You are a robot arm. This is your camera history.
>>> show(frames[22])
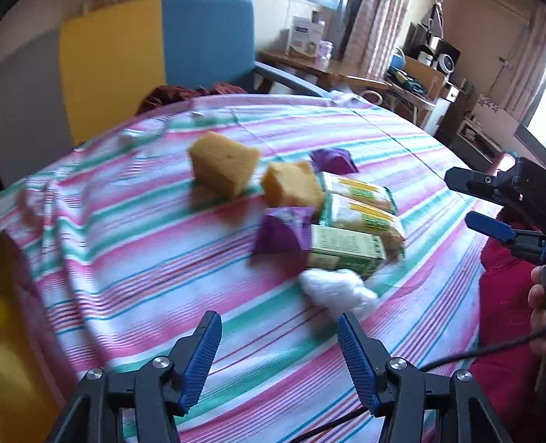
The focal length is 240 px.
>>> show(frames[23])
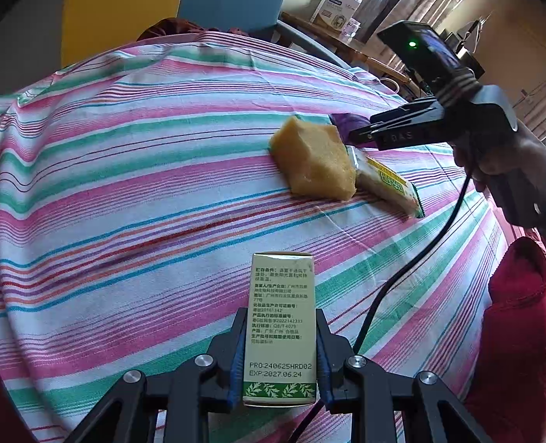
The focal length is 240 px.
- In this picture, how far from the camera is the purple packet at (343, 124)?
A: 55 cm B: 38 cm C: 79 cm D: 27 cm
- D
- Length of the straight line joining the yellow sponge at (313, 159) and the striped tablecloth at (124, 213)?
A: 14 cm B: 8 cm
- A
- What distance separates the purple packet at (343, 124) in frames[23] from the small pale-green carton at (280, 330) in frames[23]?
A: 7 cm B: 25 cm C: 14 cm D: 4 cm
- B
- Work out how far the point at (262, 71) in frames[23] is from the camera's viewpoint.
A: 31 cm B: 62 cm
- A
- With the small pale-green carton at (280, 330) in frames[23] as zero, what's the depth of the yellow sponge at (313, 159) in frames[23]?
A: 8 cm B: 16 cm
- A
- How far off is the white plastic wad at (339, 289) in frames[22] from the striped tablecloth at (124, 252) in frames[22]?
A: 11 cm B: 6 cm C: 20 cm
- C
